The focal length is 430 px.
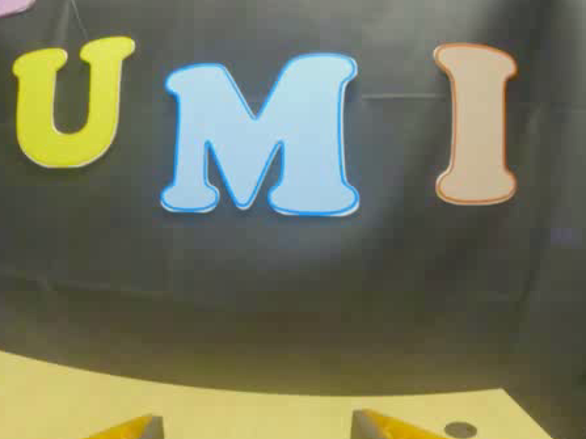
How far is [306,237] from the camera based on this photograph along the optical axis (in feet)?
2.285

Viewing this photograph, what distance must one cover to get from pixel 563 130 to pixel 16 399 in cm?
106.8

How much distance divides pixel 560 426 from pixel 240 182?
0.834m

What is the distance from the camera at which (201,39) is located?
71.6 cm

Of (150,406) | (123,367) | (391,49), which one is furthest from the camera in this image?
(123,367)

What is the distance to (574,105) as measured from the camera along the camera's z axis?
0.612 meters

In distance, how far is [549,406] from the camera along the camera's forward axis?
627 millimetres

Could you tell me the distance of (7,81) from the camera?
29.77 inches

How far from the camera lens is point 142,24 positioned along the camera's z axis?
73.0 centimetres

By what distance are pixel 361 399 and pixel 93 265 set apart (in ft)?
1.893

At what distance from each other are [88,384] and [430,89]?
2.732ft

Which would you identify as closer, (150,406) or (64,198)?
(150,406)

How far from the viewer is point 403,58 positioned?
66.5cm

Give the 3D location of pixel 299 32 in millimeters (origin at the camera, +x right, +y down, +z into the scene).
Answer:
(18, -382, 689)

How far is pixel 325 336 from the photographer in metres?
0.702

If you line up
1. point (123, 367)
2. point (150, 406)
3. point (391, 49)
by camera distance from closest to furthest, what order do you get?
point (150, 406), point (391, 49), point (123, 367)

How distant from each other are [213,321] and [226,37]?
23.50 inches

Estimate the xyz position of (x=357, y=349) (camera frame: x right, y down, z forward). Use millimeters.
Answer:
(115, 255, 697)

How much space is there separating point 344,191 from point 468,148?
226mm

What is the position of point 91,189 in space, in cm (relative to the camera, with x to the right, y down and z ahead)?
(-39.4, -6.9, 75.6)

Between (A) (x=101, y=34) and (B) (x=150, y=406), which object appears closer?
(B) (x=150, y=406)

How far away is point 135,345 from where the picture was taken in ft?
2.471
